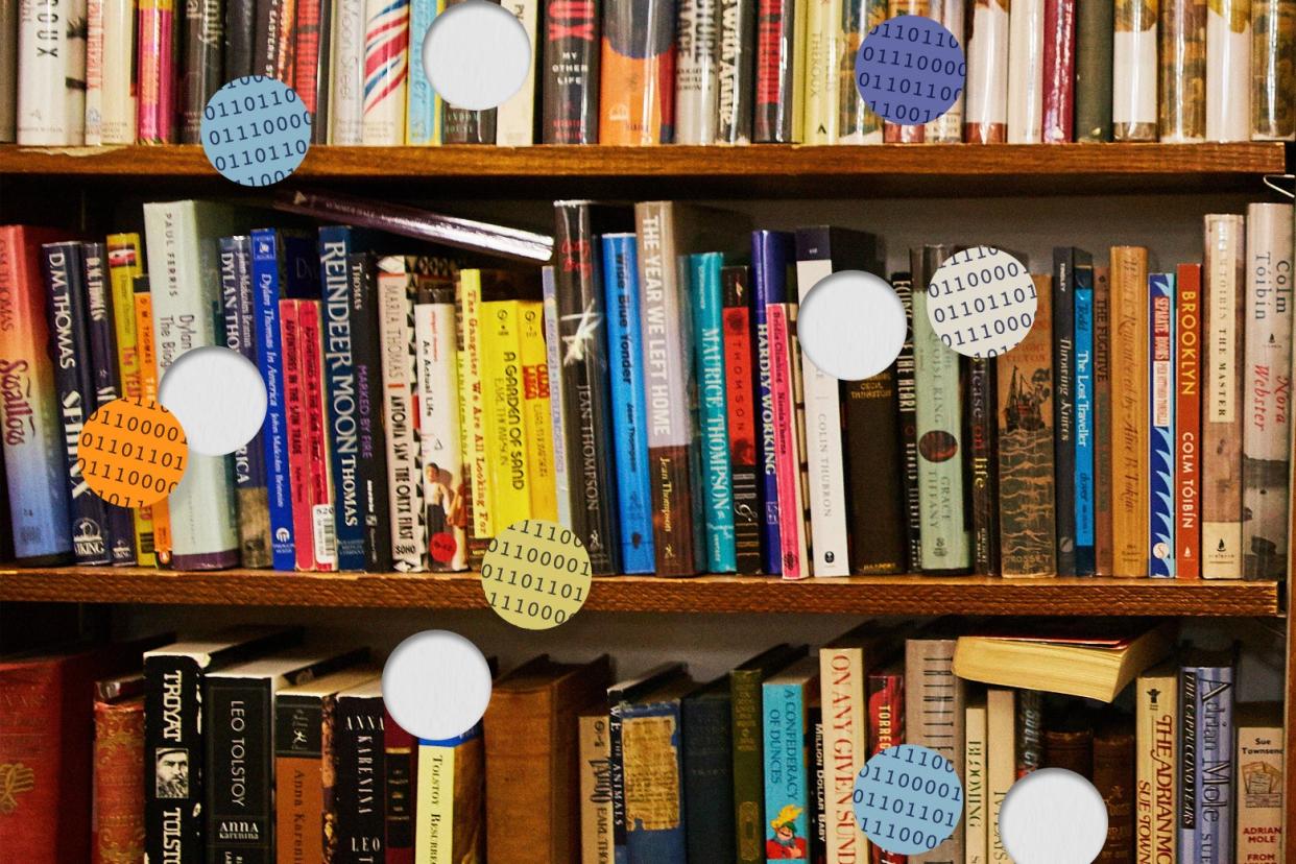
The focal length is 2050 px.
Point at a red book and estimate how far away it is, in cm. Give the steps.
Location: (1188, 425)
Endpoints: (1188, 578), (1190, 264)
Apparent span = √((1190 − 1188)² + (578 − 264)²) = 314 px
Real span ≈ 19.5 cm
Distance = focal length × real span ÷ apparent span = 2050 × 19.5 ÷ 314 = 127.3 cm
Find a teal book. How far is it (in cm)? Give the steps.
Location: (712, 411)
Endpoints: (704, 253), (722, 572)
Apparent span = √((722 − 704)² + (572 − 253)²) = 320 px
Real span ≈ 20.5 cm
Distance = focal length × real span ÷ apparent span = 2050 × 20.5 ÷ 320 = 131.3 cm
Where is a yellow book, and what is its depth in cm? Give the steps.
Location: (504, 412)
Endpoints: (499, 301), (509, 524)
Apparent span = √((509 − 499)² + (524 − 301)²) = 223 px
Real span ≈ 14.6 cm
Distance = focal length × real span ÷ apparent span = 2050 × 14.6 ÷ 223 = 134.2 cm
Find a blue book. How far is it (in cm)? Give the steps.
Location: (767, 293)
Endpoints: (767, 573), (770, 231)
Apparent span = √((770 − 767)² + (573 − 231)²) = 342 px
Real span ≈ 21.8 cm
Distance = focal length × real span ÷ apparent span = 2050 × 21.8 ÷ 342 = 130.7 cm
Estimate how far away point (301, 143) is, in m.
1.345
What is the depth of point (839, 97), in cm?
129.4
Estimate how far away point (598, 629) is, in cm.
151.3
